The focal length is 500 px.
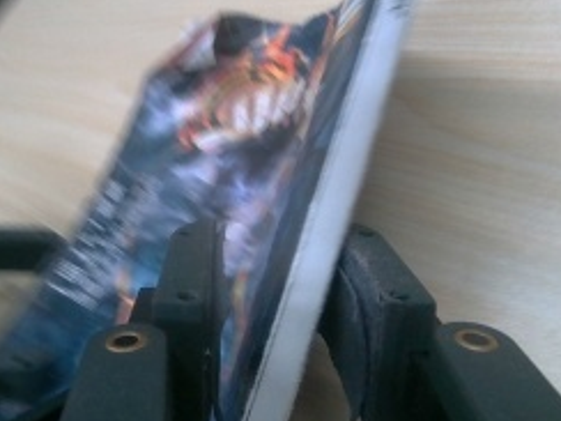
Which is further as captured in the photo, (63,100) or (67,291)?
(63,100)

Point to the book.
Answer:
(256,146)

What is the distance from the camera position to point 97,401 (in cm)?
5.3

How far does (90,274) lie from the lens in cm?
20.0

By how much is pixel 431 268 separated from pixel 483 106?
0.06 m

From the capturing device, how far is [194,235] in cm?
9.7

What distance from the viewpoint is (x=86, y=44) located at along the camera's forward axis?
1.101 ft

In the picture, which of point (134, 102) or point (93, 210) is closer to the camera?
point (93, 210)

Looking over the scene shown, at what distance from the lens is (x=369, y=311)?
7.4 cm

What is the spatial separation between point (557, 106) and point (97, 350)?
157 millimetres

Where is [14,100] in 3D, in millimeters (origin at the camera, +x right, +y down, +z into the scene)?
(-193, -81, 345)

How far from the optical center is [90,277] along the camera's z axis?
0.655 ft

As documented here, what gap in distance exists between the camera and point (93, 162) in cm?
26.2

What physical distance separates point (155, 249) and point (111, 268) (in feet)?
0.07

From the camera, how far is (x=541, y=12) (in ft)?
0.61

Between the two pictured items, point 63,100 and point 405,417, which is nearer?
point 405,417

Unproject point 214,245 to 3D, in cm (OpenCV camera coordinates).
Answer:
(-1.2, 0.6, 9.3)

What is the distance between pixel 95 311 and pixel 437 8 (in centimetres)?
18.1
